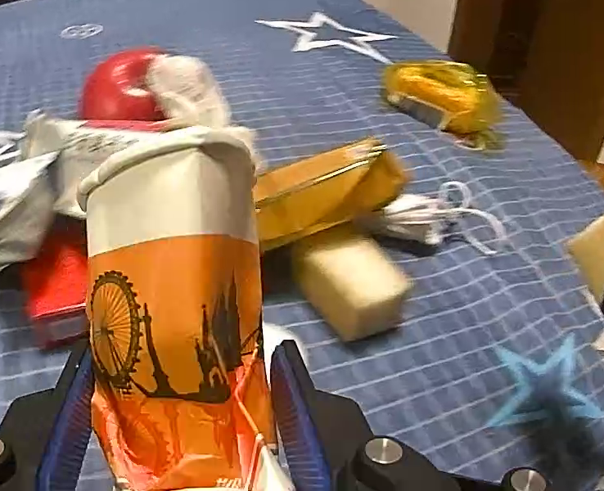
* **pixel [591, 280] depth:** 16.5 cm
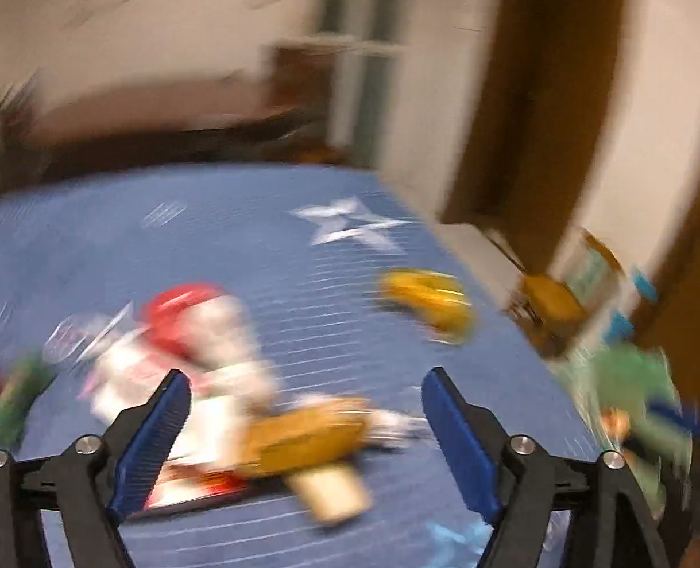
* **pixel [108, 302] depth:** 31.8 cm
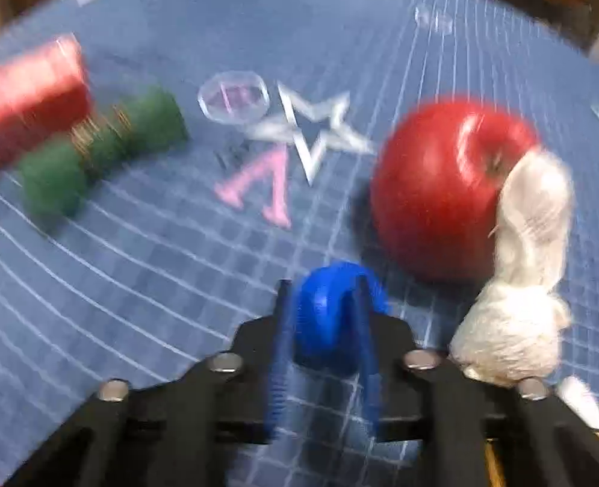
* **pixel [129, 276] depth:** 14.6 cm
